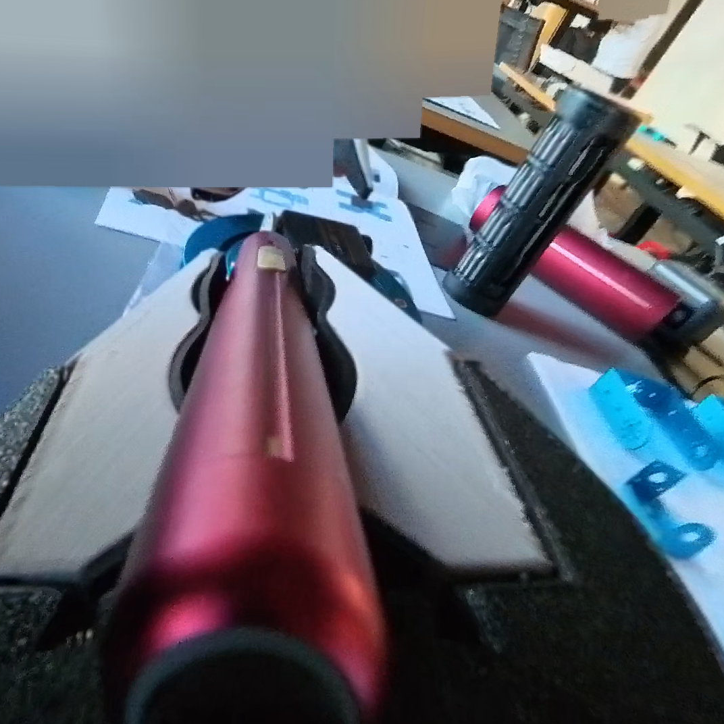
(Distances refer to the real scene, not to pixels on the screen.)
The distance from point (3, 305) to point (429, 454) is 26.7 cm.
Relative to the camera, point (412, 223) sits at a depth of 56.9 cm.
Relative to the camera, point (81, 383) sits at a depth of 8.3 cm.
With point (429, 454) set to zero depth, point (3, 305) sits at 17.4 cm.
